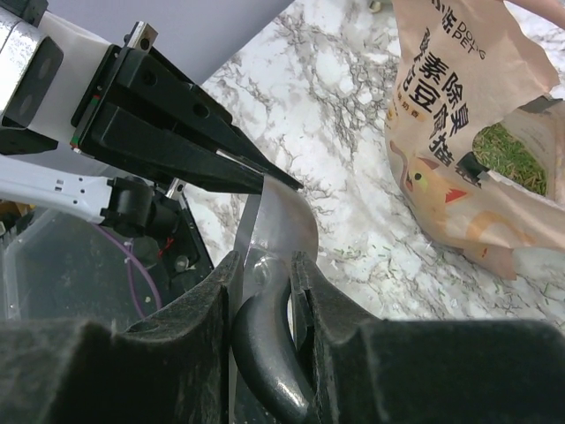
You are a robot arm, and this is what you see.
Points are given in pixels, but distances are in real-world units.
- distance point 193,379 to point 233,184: 165 millimetres
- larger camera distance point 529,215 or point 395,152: point 395,152
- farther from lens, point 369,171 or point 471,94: point 369,171
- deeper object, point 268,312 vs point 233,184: point 233,184
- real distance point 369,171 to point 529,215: 258 millimetres
